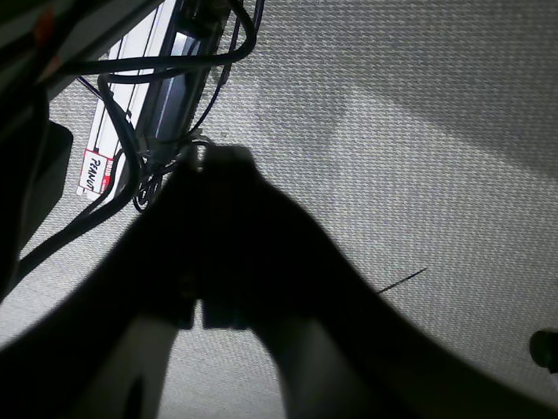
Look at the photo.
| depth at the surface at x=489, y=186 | 64 centimeters. |
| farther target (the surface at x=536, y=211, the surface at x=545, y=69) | The surface at x=536, y=211. |
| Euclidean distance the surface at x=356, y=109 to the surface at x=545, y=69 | 21 centimeters. |
